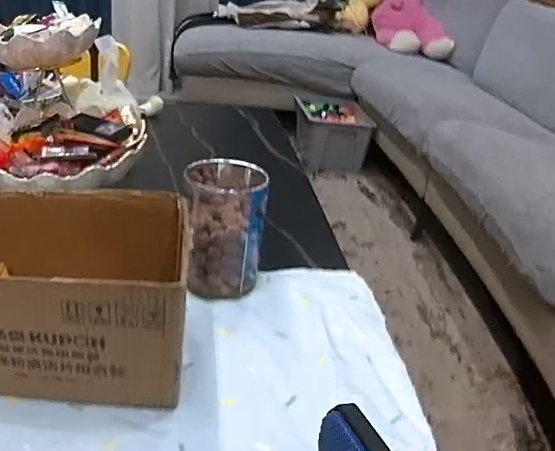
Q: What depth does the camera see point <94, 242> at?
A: roughly 0.49 meters
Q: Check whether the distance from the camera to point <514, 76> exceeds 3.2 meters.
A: no
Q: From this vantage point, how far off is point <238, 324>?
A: roughly 0.56 meters
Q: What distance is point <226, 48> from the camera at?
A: roughly 1.96 meters
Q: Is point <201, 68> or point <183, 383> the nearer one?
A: point <183, 383>
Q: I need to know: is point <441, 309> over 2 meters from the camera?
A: no
